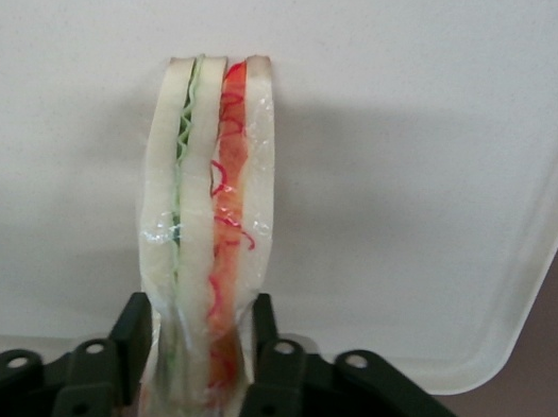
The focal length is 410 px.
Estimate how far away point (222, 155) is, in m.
0.154
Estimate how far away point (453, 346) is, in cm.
25.9
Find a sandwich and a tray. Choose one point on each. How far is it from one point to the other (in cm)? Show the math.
Sandwich: pixel (210, 218), depth: about 14.8 cm
Tray: pixel (18, 134), depth: about 19.5 cm
Difference across the image: about 10.1 cm
Depth difference = 19.5 - 14.8 = 4.7 cm
Straight-line distance = sqrt(difference across the image^2 + depth difference^2) = sqrt(10.1^2 + 4.7^2) = 11.1 cm
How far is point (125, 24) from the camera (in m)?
0.182
